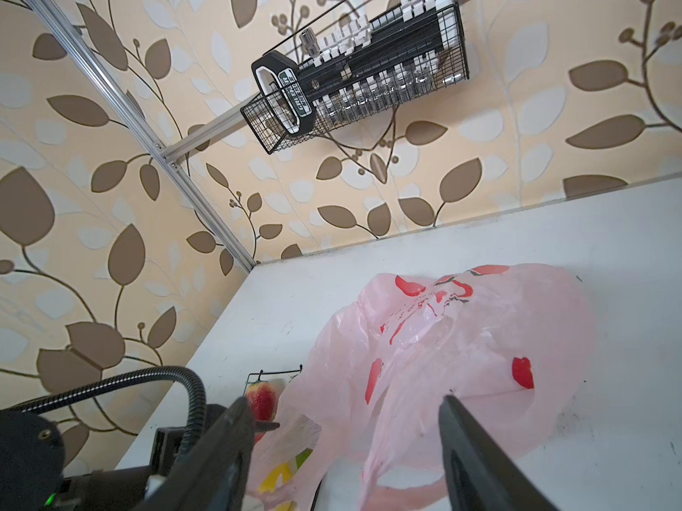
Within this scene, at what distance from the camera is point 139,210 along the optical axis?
2.621ft

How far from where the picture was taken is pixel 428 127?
590mm

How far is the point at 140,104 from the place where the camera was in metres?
0.78

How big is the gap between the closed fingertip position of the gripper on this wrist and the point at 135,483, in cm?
21.4

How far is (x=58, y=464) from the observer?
15.3 centimetres

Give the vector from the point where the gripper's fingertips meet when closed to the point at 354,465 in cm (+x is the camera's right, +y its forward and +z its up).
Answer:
(1.9, 30.7, -22.3)

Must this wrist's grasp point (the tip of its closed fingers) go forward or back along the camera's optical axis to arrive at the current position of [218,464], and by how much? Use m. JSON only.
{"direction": "back", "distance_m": 0.024}

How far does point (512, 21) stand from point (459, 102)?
0.431 ft

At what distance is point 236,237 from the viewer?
39.87 inches

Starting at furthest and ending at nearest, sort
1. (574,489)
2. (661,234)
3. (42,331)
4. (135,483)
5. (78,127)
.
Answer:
1. (78,127)
2. (42,331)
3. (661,234)
4. (574,489)
5. (135,483)

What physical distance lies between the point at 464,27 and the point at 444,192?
0.983ft

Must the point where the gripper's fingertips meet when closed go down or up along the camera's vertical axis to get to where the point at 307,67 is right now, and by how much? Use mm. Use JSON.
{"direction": "up", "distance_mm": 326}

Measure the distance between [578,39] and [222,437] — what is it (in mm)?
656

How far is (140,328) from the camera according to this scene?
76.6cm

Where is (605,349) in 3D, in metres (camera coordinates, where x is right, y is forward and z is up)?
(0.335, 0.359, -0.111)

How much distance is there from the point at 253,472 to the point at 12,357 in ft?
1.95

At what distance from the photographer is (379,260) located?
2.337ft

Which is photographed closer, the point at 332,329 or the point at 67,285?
the point at 332,329

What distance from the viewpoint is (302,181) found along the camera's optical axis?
77.3 cm

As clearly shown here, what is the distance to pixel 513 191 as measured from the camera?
61.6 centimetres

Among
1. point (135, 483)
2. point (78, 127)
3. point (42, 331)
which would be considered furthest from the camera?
point (78, 127)

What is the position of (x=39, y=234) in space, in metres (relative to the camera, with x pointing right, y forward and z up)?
(-0.646, 0.626, 0.043)

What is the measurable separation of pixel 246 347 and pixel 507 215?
0.66 meters

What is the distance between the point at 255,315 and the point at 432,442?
652 mm

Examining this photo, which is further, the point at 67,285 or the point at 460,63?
the point at 67,285

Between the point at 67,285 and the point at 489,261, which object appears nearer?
the point at 489,261

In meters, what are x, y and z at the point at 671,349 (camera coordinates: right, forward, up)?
(0.384, 0.327, -0.102)
